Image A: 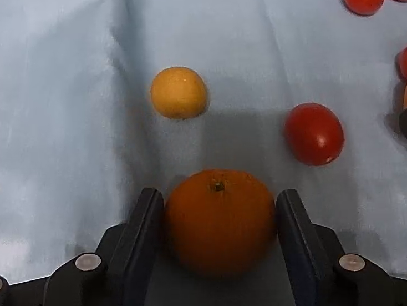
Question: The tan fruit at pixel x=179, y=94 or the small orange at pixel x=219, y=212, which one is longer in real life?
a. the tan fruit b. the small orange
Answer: b

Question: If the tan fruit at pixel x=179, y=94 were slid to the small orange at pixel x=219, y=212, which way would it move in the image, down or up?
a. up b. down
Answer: b

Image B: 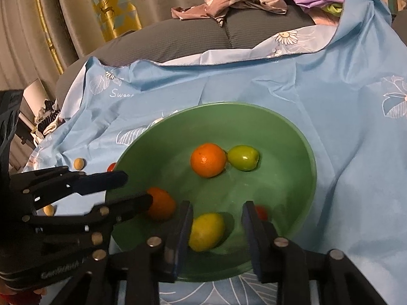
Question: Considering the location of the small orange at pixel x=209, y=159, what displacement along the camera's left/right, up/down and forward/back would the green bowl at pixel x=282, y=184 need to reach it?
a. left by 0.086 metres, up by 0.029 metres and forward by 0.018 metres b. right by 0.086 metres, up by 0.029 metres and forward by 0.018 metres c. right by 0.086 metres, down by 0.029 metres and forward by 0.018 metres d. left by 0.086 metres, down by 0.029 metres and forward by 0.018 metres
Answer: a

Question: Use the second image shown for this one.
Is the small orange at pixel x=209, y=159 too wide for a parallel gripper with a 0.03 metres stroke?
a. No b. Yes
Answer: b

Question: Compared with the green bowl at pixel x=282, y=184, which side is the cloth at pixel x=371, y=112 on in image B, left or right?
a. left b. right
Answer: b

